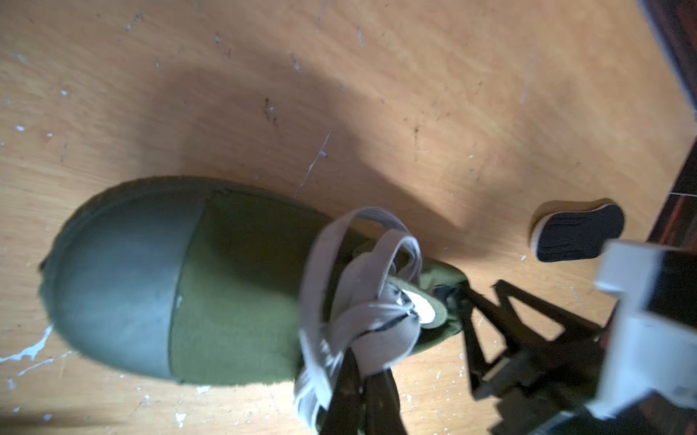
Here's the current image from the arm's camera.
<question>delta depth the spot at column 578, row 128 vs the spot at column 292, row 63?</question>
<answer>0.14 m</answer>
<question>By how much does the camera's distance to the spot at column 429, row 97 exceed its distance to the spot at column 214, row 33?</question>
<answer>0.07 m</answer>
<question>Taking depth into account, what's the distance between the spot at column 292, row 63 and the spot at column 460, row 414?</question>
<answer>0.46 m</answer>
